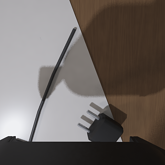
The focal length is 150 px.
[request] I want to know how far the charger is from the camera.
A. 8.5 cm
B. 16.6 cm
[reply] B. 16.6 cm
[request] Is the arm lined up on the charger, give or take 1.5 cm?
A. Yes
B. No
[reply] B. No
